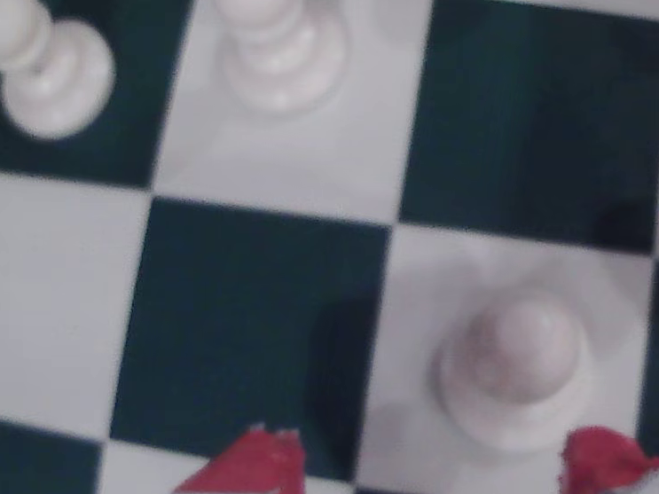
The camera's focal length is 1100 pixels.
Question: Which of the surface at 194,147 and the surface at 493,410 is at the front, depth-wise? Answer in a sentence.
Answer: The surface at 493,410 is closer to the camera.

